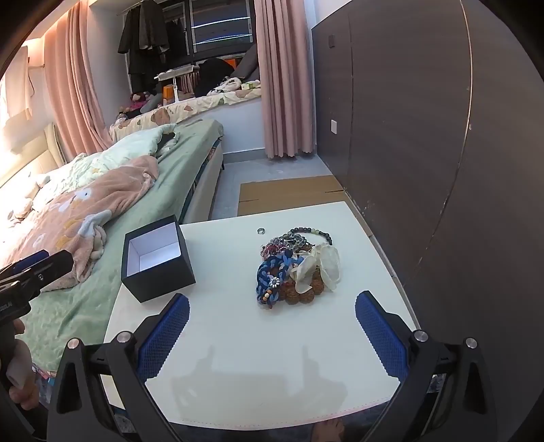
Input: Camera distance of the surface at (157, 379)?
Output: About 183 mm.
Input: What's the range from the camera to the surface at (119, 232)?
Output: Maybe 431 mm.
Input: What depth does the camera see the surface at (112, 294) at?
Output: About 291 mm.
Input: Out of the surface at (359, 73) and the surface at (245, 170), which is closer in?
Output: The surface at (359, 73) is nearer the lens.
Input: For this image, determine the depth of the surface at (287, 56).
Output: The camera is 1130 mm from the surface at (287, 56).
